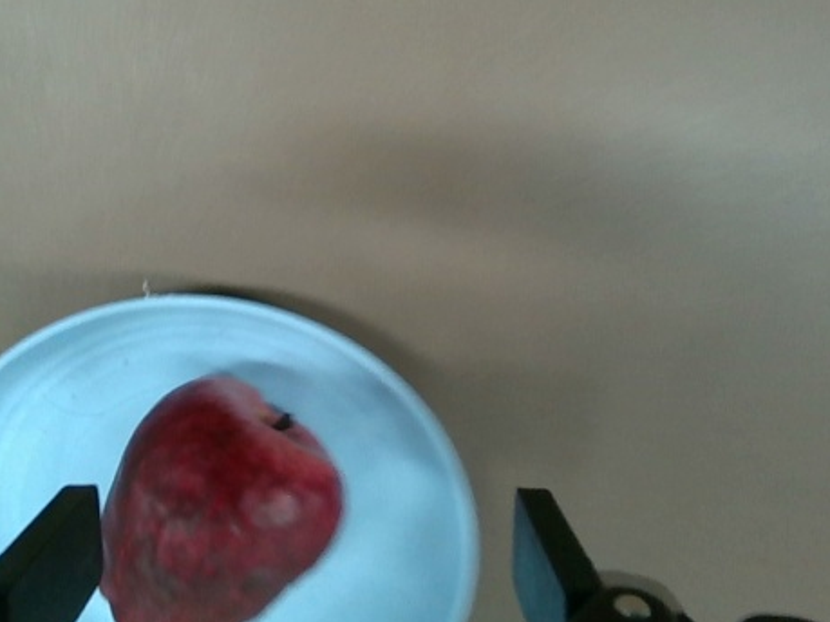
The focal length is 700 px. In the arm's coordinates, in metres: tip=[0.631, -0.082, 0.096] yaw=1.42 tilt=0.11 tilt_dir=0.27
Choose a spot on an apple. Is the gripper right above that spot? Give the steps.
Apple: pixel (223, 508)
Where the gripper would land: (311, 385)
Offset right in the image ≈ -0.027 m
Offset up in the image ≈ -0.017 m
Image right, in the arm's axes = (cos(yaw), sin(yaw)) = (cos(1.42), sin(1.42)) = (0.150, 0.989)
Image up, in the arm's axes = (-sin(yaw), cos(yaw)) = (-0.989, 0.150)
Move = offset right * image right + offset up * image up = -0.027 * (0.150, 0.989) + (-0.017) * (-0.989, 0.150) = (0.013, -0.029) m
Goal = tip + move = (0.631, -0.082) + (0.013, -0.029) = (0.644, -0.111) m
Distance to move = sqrt(0.013^2 + (-0.029)^2) = 0.032 m
Lined up (within 0.02 m)? 0.032 >= 0.02, so no
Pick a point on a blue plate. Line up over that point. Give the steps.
Blue plate: pixel (375, 619)
Where the gripper would land: (311, 385)
Offset right in the image ≈ 0.021 m
Offset up in the image ≈ -0.101 m
Image right, in the arm's axes = (cos(yaw), sin(yaw)) = (cos(1.42), sin(1.42)) = (0.150, 0.989)
Image up, in the arm's axes = (-sin(yaw), cos(yaw)) = (-0.989, 0.150)
Move = offset right * image right + offset up * image up = 0.021 * (0.150, 0.989) + (-0.101) * (-0.989, 0.150) = (0.103, 0.006) m
Goal = tip + move = (0.631, -0.082) + (0.103, 0.006) = (0.734, -0.076) m
Distance to move = sqrt(0.103^2 + 0.006^2) = 0.103 m
Lined up before the move (within 0.02 m)? 0.103 >= 0.02, so no
